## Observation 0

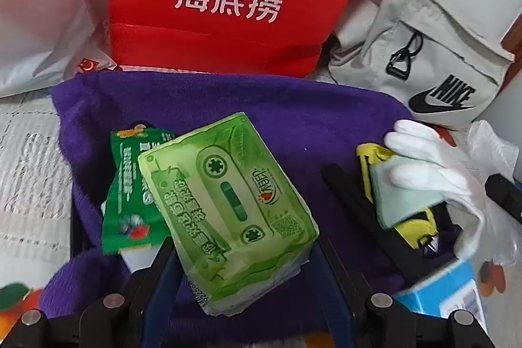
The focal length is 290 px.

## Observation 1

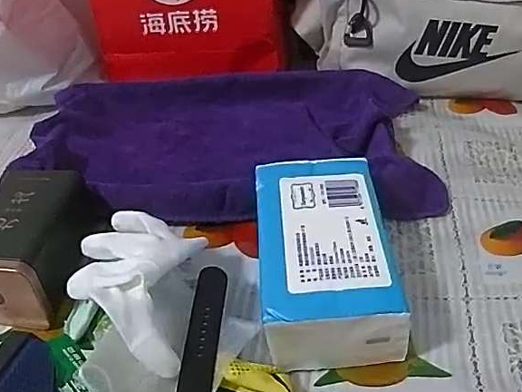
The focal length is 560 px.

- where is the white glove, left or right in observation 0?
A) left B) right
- B)
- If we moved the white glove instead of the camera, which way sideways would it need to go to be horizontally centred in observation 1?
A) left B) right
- B)
